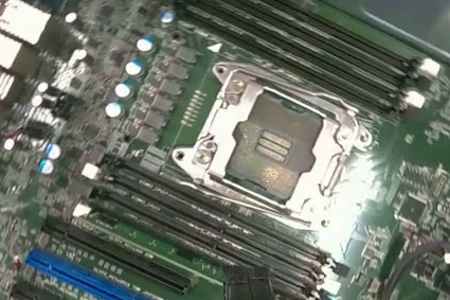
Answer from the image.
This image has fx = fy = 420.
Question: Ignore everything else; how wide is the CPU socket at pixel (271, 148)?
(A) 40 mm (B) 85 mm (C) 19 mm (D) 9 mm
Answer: (B)

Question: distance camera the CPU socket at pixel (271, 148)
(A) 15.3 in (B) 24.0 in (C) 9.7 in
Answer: (C)

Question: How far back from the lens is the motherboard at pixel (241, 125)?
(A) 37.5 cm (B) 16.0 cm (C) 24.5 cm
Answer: (C)

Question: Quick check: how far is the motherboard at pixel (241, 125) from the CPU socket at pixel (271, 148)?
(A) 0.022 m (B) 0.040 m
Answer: (A)

